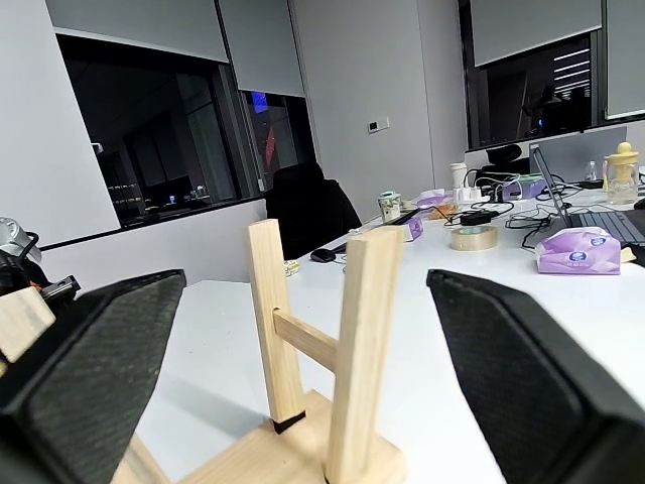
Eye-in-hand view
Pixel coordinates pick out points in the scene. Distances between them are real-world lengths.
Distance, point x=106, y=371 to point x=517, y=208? 1.363 meters
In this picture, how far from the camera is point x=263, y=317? 0.250 meters
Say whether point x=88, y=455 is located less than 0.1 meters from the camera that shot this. yes
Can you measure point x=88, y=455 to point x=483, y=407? 0.084 meters
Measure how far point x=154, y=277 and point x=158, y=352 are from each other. 0.020 meters
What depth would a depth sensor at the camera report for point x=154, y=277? 0.085 meters
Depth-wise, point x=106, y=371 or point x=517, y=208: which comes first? point x=106, y=371
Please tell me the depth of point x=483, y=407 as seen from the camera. 0.071 meters
